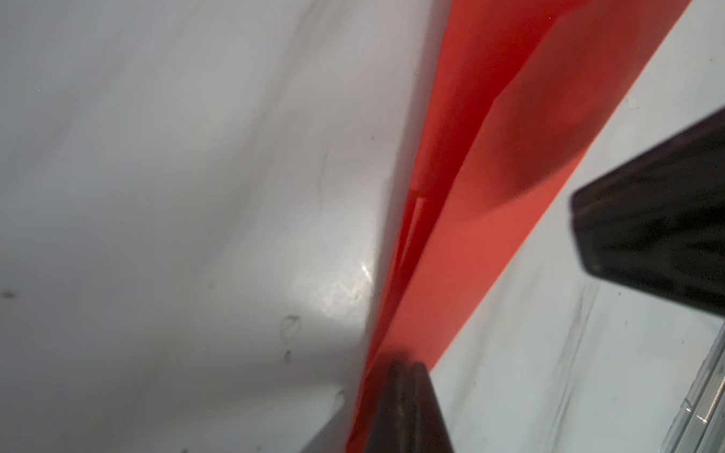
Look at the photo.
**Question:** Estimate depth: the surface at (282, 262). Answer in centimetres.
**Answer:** 8.4

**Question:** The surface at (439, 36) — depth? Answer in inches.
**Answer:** 3.5

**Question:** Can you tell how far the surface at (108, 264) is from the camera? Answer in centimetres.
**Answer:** 7.0

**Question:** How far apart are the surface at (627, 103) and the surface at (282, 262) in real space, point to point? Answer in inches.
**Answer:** 5.9

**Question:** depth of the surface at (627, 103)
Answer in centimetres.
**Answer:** 13.5

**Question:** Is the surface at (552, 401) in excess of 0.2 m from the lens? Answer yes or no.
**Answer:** no

